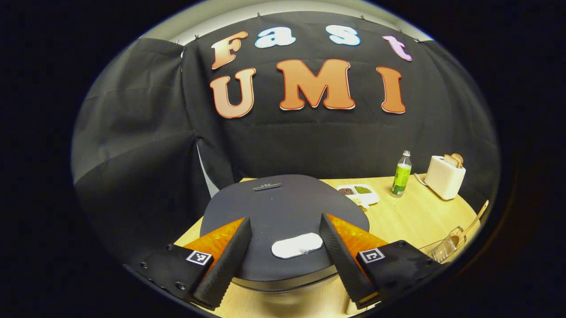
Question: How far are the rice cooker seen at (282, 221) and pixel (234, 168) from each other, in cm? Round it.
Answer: Looks like 87 centimetres.

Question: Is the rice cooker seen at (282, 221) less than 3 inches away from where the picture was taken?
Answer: No

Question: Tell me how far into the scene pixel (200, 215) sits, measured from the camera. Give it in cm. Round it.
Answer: Pixel (200, 215) sits about 86 centimetres away.

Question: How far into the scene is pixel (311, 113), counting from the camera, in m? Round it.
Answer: About 0.64 metres.

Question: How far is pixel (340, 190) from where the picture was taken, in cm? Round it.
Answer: That's 55 centimetres.

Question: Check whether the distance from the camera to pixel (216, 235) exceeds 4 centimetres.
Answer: Yes

